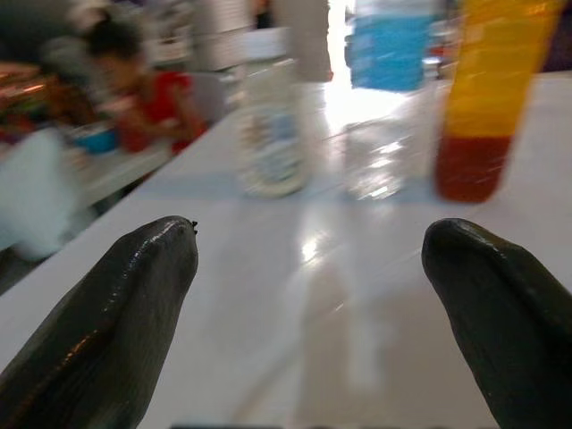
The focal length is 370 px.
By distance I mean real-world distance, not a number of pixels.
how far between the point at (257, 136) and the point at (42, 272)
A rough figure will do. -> 19 centimeters.
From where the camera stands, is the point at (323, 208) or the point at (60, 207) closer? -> The point at (323, 208).
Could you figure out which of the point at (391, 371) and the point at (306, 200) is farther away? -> The point at (306, 200).
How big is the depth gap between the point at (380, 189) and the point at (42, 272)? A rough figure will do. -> 5 centimeters.
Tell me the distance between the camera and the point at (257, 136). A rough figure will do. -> 30 centimeters.
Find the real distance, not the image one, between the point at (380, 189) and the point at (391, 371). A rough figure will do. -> 18 centimeters.
